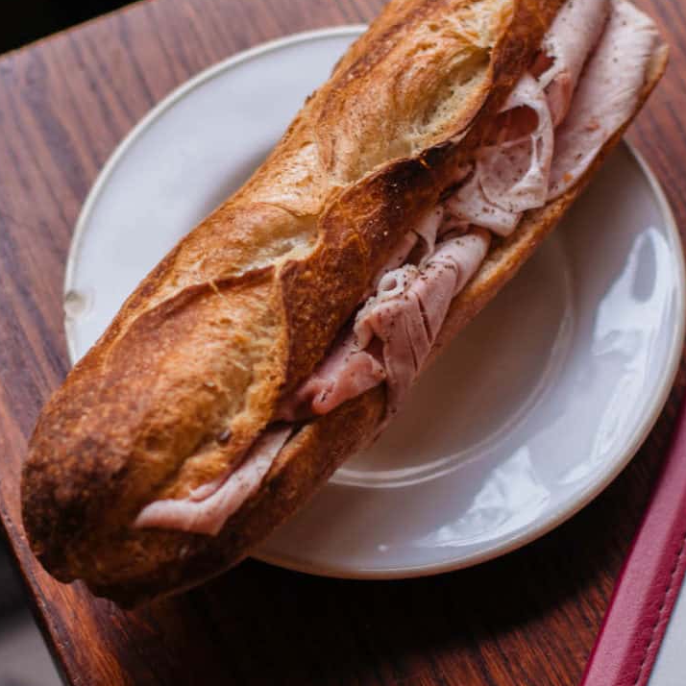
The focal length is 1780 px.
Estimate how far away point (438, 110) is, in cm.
52.9
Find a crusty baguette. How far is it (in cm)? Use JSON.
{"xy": [291, 274], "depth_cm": 49.1}
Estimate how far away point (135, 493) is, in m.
0.471
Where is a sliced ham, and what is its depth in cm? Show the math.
Location: (468, 214)
Opposite edges: (203, 533), (641, 18)
Size in pixels = sqrt((641 - 203)^2 + (533 - 18)^2) = 676 px
Real size: about 20.0 cm
Distance from the camera = focal length * real size / size in pixels = 1780 * 20.0 / 676 = 52.7 cm
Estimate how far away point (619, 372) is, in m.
0.524
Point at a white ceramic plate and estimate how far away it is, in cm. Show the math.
Location: (481, 389)
Opposite edges: (112, 159), (631, 453)
Size in pixels = sqrt((631 - 112)^2 + (453 - 159)^2) = 596 px
Real size: about 17.9 cm
Distance from the camera = focal length * real size / size in pixels = 1780 * 17.9 / 596 = 53.5 cm
